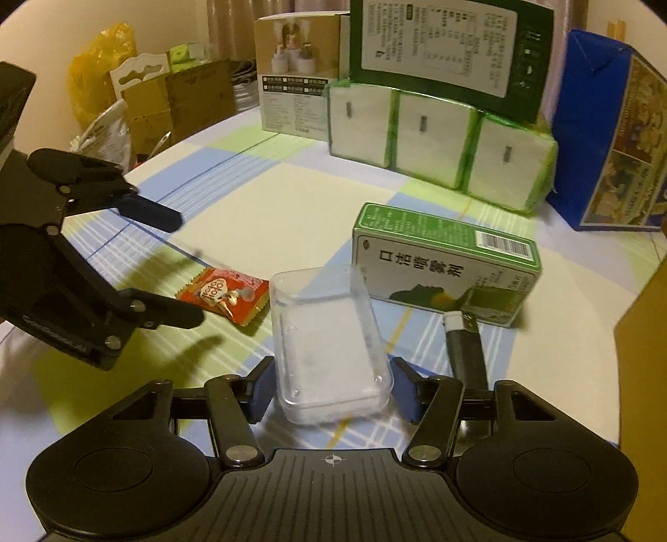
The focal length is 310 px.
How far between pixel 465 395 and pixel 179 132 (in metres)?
1.176

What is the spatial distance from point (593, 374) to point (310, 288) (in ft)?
0.688

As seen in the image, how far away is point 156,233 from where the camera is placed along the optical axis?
0.873ft

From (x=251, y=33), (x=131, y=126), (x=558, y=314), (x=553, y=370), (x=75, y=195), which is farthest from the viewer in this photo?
(x=251, y=33)

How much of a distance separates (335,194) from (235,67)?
1.269 m

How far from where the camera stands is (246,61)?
1.131 meters

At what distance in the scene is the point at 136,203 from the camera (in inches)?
7.21

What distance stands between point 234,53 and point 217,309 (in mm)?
1836

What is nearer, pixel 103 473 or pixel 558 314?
pixel 103 473

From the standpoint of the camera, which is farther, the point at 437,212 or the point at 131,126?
the point at 131,126

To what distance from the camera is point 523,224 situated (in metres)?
0.277

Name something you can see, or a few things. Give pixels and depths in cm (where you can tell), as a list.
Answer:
- clear plastic tray (329,353)
- black lighter (465,353): 16.9 cm
- green box (442,267): 17.6 cm

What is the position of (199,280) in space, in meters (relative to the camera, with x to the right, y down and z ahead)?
(-0.099, -0.006, 0.219)

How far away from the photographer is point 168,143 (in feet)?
2.993

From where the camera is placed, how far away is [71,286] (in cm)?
10.2

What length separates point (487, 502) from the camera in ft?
0.132

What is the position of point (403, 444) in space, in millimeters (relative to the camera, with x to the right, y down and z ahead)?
(37, 81, 146)

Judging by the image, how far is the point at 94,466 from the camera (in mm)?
41
